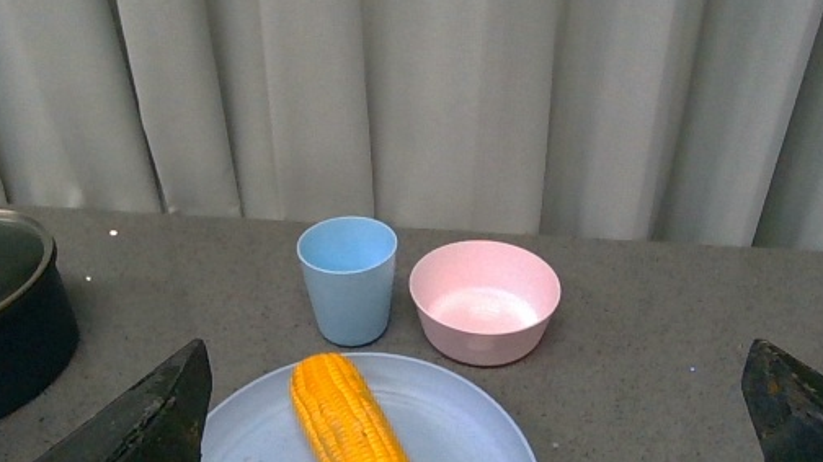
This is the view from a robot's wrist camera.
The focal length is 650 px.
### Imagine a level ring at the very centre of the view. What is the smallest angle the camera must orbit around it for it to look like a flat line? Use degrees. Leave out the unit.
32

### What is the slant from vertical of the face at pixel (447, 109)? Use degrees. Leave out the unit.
1

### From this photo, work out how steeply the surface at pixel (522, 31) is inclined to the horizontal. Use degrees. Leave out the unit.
90

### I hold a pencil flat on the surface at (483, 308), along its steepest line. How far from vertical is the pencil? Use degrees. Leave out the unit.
85

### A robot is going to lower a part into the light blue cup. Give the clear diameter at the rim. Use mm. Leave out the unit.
70

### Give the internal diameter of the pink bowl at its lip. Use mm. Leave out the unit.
111

